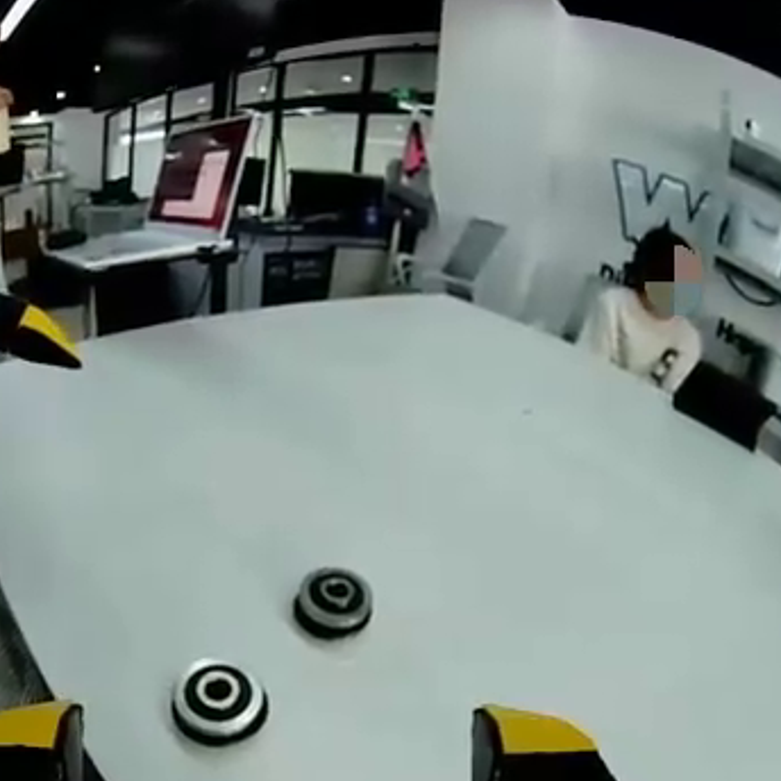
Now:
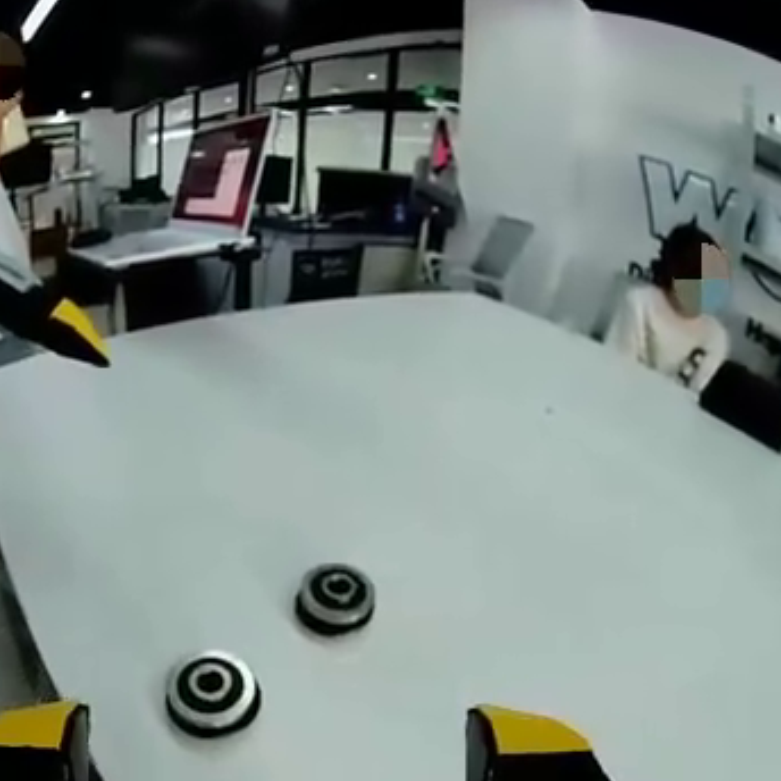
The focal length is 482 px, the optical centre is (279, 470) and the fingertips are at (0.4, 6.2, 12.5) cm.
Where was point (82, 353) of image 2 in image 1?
[55, 358]
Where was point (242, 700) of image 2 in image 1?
[250, 708]
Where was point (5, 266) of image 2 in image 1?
out of view
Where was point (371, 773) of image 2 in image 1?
[377, 775]
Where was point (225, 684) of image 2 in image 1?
[233, 692]
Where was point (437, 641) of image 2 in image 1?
[432, 643]
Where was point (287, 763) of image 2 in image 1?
[292, 772]
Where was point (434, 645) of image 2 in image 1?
[430, 648]
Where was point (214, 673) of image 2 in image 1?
[221, 681]
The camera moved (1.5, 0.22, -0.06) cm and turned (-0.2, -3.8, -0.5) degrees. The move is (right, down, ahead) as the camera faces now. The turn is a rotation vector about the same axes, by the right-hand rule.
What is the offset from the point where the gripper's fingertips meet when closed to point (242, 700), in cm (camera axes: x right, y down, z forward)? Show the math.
Match in image 1: (250, 708)
Lens distortion: large, but it has little effect on this depth
Corrected for the turn = (250, 708) rotated by (0.2, 3.8, 0.5) degrees = (280, 705)
Disparity in x = 280 − 242 = 38 px
Pixels from centre = 280 − 279 = 1 px
Depth = (focal length × move right − pixels from centre × move ahead) / disparity = (482 × 1.5 − 1 × (-0.06)) / 38 = (723 − (-0.06)) / 38 = 723.06 / 38 = 19.0 cm
Right of the camera ≈ -1.6 cm
Down from the camera ≈ 9.9 cm
Offset = (right, down, depth) − fingertips = (-1.6, 9.9, 19.0) − (0.4, 6.2, 12.5) = (-2.0, 3.7, 6.5) cm
Between the fingers? no
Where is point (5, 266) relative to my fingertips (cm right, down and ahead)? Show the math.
Match in image 1: out of view, so can't triangulate
Depth by eye ≈ 22.4 cm
Right of the camera ≈ -15.6 cm
Down from the camera ≈ -11.6 cm
Offset = (right, down, depth) − fingertips = (-15.6, -11.6, 22.4) − (0.4, 6.2, 12.5) = (-16.0, -17.8, 9.9) cm
Between the fingers? no
